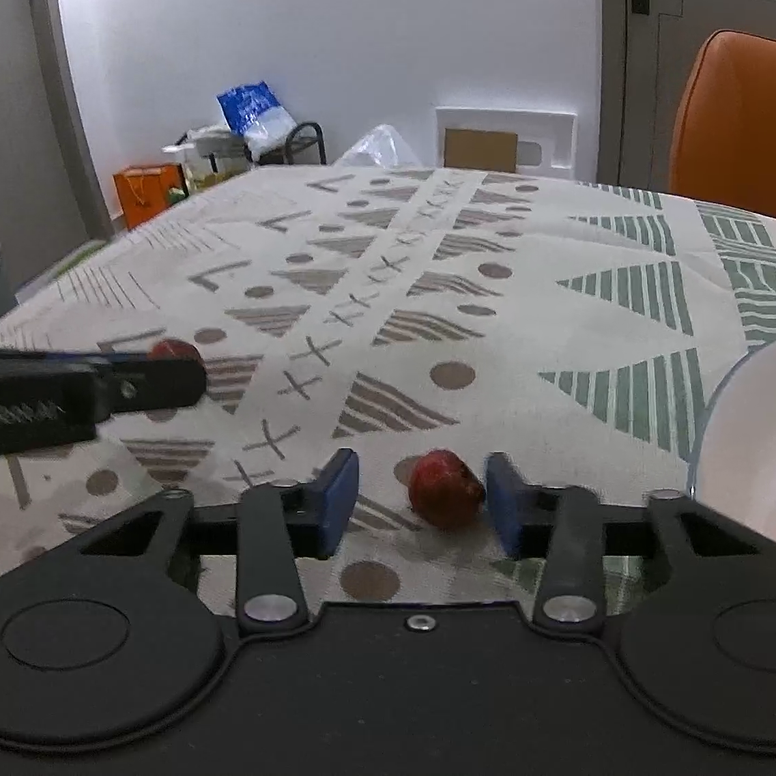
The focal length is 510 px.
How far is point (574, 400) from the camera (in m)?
0.200
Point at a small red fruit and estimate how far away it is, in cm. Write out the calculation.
Position in the image: (446, 493)
Opposite edges: (418, 514), (468, 468)
Size in the image = √((468 − 418)² + (514 − 468)²) = 68 px
Actual size ≈ 2.2 cm
Depth = focal length × actual size / size in the image = 510 × 2.2 / 68 = 16.5 cm
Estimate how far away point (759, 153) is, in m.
0.491
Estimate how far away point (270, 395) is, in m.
0.217
